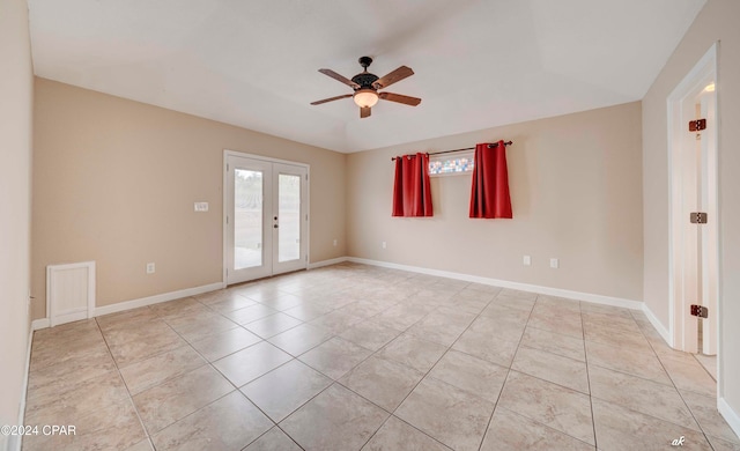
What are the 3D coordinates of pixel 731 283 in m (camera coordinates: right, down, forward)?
(2.07, 0.33, 1.51)

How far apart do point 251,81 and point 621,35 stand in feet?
12.6

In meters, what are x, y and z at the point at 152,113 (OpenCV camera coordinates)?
(-2.82, -1.44, 3.42)

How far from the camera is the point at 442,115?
13.8 feet

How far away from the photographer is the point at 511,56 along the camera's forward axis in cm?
280

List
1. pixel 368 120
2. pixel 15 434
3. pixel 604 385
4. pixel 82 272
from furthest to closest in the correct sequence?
pixel 368 120 > pixel 82 272 > pixel 604 385 > pixel 15 434

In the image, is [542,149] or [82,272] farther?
[542,149]

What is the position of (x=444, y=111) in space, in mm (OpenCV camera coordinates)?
(1161, -1773, 4121)

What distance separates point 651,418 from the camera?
1.55 metres

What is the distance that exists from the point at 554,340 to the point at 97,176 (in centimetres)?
517

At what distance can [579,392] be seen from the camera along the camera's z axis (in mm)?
1782

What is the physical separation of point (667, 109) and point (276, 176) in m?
5.06

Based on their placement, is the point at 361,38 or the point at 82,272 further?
the point at 82,272

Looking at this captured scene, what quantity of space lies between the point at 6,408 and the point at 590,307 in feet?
16.1

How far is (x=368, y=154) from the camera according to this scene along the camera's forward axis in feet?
19.2

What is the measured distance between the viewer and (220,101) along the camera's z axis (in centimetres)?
363

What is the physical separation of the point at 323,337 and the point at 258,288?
2066mm

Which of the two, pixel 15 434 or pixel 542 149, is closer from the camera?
pixel 15 434

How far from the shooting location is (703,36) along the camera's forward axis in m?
1.82

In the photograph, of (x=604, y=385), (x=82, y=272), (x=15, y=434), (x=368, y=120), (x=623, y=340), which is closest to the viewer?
(x=15, y=434)

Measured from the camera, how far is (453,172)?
15.1 ft

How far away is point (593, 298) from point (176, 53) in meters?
5.76

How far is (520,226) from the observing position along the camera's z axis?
13.3ft
